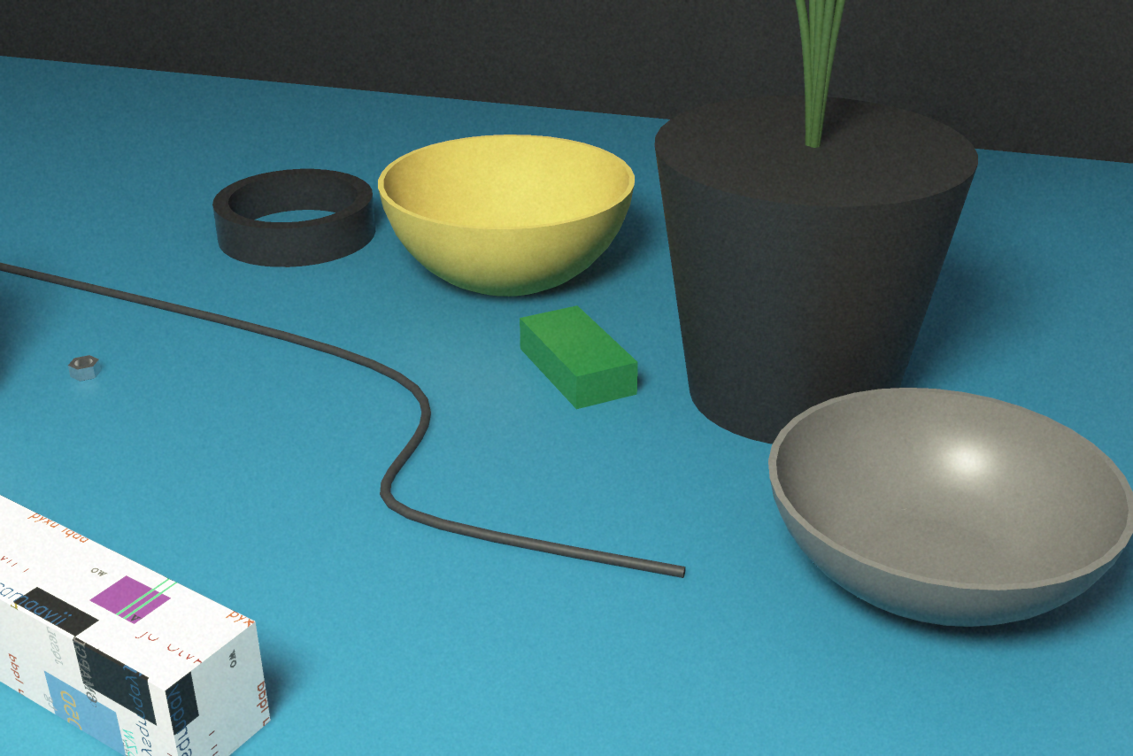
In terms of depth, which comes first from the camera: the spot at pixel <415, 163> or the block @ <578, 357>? the block @ <578, 357>
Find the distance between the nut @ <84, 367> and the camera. about 65.2 centimeters
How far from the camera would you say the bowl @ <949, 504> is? about 55.3 centimeters
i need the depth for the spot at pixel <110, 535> about 54.5 centimeters
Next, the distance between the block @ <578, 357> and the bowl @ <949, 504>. about 18.6 centimeters
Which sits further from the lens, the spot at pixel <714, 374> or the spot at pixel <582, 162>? the spot at pixel <582, 162>
